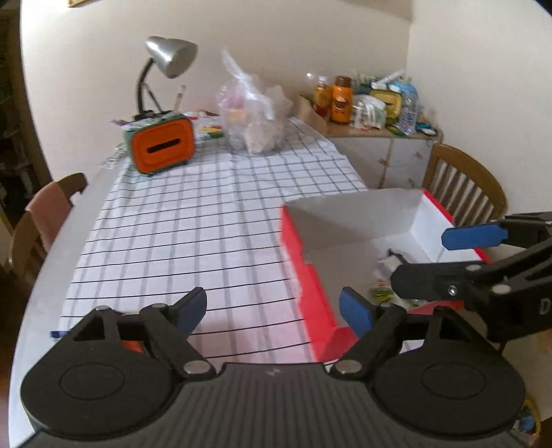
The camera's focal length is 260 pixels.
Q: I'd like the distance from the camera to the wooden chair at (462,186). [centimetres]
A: 88.2 cm
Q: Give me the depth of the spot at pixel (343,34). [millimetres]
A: 895 mm
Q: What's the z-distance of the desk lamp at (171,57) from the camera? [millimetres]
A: 604 mm
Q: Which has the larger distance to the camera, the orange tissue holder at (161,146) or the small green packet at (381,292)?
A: the orange tissue holder
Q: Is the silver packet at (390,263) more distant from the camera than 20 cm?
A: yep
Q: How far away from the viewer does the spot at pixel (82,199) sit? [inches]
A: 24.0 in
